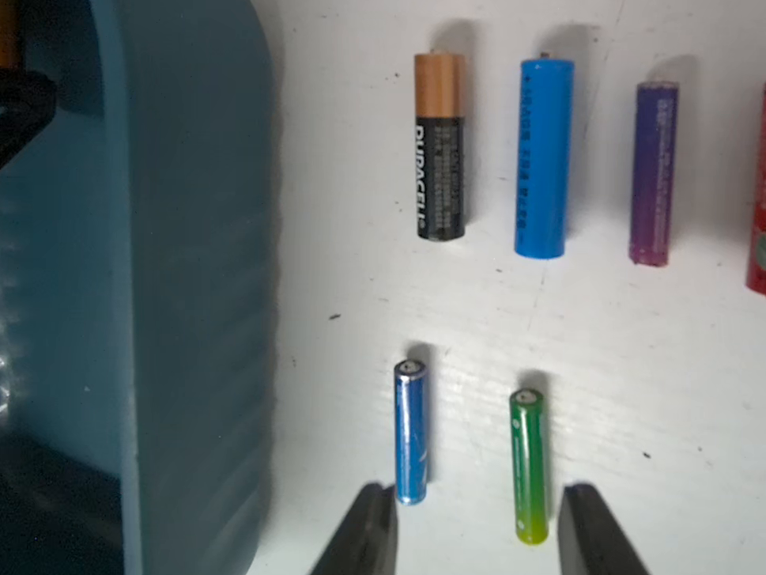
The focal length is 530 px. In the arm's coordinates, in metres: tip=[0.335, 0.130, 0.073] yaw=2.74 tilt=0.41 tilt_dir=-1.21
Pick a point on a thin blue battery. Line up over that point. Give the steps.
Thin blue battery: pixel (410, 432)
Spot straight below the gripper: (532, 354)
Error right in the image ≈ -0.036 m
Error up in the image ≈ -0.026 m
Image right, in the arm's axes = (cos(yaw), sin(yaw)) = (cos(2.74), sin(2.74)) = (-0.920, 0.391)
Image up, in the arm's axes = (-sin(yaw), cos(yaw)) = (-0.391, -0.920)
Move = error right * image right + error up * image up = -0.036 * (-0.920, 0.391) + (-0.026) * (-0.391, -0.920) = (0.043, 0.010) m
Target = tip + move = (0.335, 0.130) + (0.043, 0.010) = (0.378, 0.140) m
Length of the move = sqrt(0.043^2 + 0.010^2) = 0.044 m
Lined up to begin with (within 0.02 m)? 0.044 >= 0.02, so no
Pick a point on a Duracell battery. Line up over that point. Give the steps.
Duracell battery: pixel (438, 146)
Spot straight below the gripper: (532, 354)
Error right in the image ≈ -0.024 m
Error up in the image ≈ 0.057 m
Image right, in the arm's axes = (cos(yaw), sin(yaw)) = (cos(2.74), sin(2.74)) = (-0.920, 0.391)
Image up, in the arm's axes = (-sin(yaw), cos(yaw)) = (-0.391, -0.920)
Move = error right * image right + error up * image up = -0.024 * (-0.920, 0.391) + 0.057 * (-0.391, -0.920) = (0.000, -0.062) m
Target = tip + move = (0.335, 0.130) + (0.000, -0.062) = (0.335, 0.068) m
Length of the move = sqrt(0.000^2 + (-0.062)^2) = 0.062 m
Lined up to begin with (within 0.02 m)? 0.062 >= 0.02, so no
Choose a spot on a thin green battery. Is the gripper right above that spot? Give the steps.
Thin green battery: pixel (530, 463)
Spot straight below the gripper: (532, 354)
Error right in the image ≈ 0.002 m
Error up in the image ≈ -0.028 m
Image right, in the arm's axes = (cos(yaw), sin(yaw)) = (cos(2.74), sin(2.74)) = (-0.920, 0.391)
Image up, in the arm's axes = (-sin(yaw), cos(yaw)) = (-0.391, -0.920)
Move = error right * image right + error up * image up = 0.002 * (-0.920, 0.391) + (-0.028) * (-0.391, -0.920) = (0.009, 0.027) m
Target = tip + move = (0.335, 0.130) + (0.009, 0.027) = (0.344, 0.157) m
Length of the move = sqrt(0.009^2 + 0.027^2) = 0.028 m
Lined up (within 0.02 m)? 0.028 >= 0.02, so no
